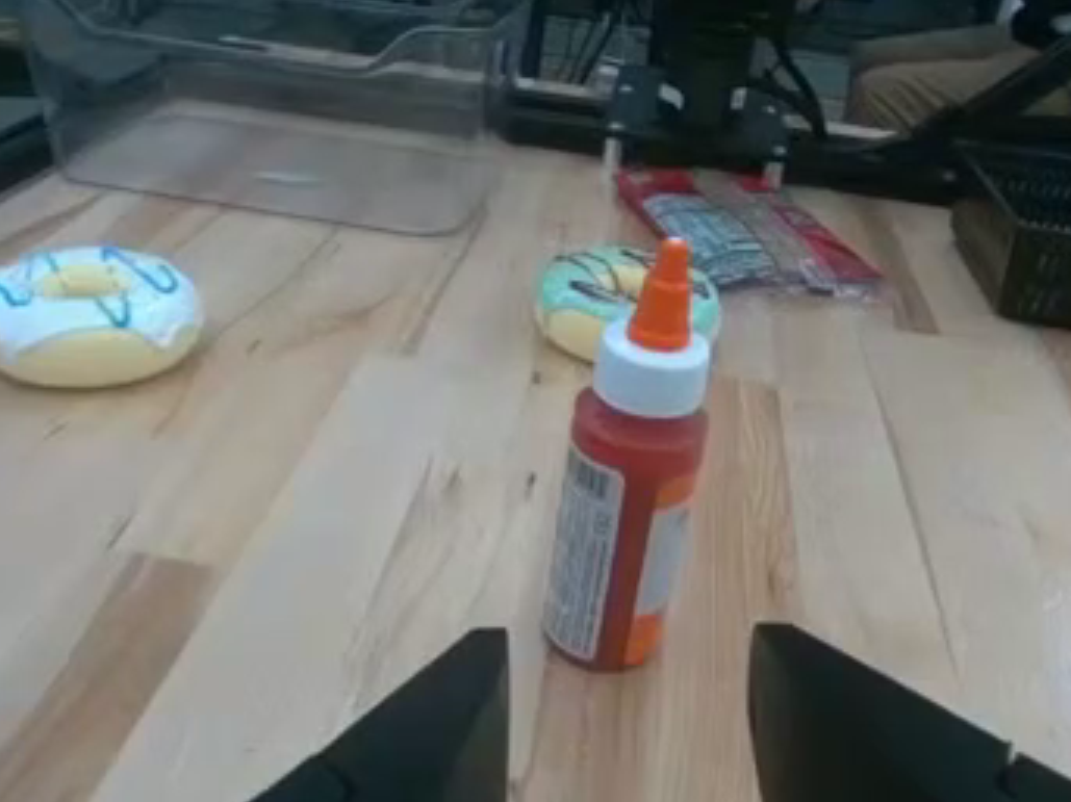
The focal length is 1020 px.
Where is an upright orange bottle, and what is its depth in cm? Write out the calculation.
Position in the image: (629, 494)
Edges: (570, 444), (700, 463)
Size in pixels = √((700 - 570)² + (463 - 444)²) = 131 px
Actual size ≈ 3.3 cm
Depth = focal length · actual size / size in pixels = 1020 · 3.3 / 131 = 25.7 cm
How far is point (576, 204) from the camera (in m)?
0.612
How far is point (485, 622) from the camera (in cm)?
30.0
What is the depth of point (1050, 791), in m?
0.068
